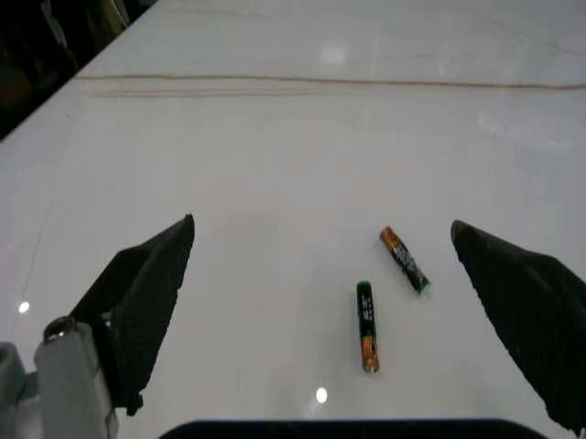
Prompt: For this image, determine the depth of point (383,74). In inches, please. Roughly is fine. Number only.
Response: 14

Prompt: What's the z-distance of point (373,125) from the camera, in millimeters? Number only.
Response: 300

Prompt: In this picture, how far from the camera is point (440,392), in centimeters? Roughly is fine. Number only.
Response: 17

